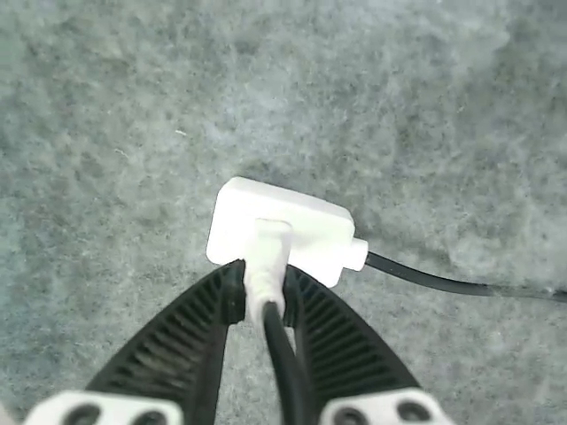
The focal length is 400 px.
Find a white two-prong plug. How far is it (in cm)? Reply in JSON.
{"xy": [267, 257], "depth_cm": 13.1}
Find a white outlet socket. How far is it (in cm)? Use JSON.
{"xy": [306, 226], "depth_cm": 14.5}
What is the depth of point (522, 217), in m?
0.153
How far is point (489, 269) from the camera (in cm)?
16.1
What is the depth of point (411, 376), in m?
0.085
